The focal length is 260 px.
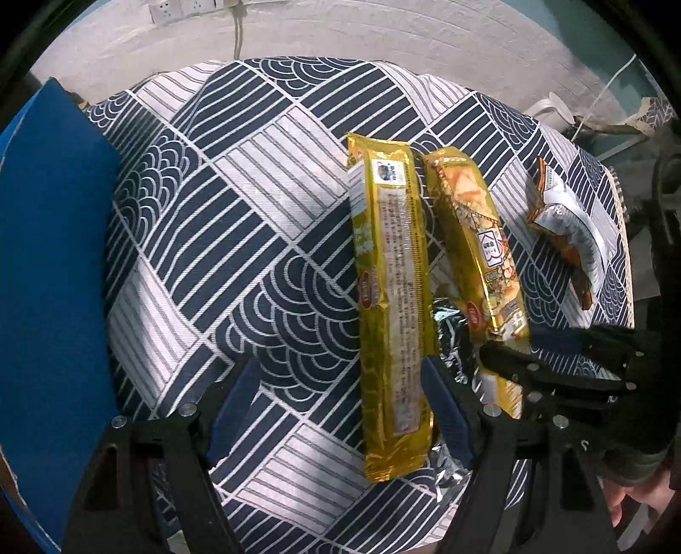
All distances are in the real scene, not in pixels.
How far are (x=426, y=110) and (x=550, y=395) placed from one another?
0.700ft

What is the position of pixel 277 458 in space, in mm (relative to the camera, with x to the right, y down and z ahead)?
(-37, 104, 131)

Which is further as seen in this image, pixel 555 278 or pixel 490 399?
pixel 555 278

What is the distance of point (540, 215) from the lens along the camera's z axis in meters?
0.168

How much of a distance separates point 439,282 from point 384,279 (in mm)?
62

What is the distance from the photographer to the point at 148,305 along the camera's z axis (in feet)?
0.420

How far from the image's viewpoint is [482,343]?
0.147 meters

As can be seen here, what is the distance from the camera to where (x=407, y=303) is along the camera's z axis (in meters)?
0.131

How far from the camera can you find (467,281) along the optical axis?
15.4 cm

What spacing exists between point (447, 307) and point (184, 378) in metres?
0.158

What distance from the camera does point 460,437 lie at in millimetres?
68

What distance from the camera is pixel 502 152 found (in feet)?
0.621

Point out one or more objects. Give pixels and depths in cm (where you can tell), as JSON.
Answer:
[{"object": "label-side gold pack", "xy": [391, 298], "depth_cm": 13.0}, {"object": "cloth-covered worktop", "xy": [255, 192], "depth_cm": 14.2}, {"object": "blue box", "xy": [50, 256]}, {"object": "crumpled silver wrapper", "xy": [450, 337], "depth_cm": 14.2}]

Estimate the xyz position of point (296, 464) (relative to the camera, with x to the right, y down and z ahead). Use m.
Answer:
(-0.026, 0.110, 0.134)

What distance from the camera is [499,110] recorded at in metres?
0.180

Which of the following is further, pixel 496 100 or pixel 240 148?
pixel 496 100

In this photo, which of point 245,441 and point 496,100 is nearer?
point 245,441

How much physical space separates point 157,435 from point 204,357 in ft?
0.233
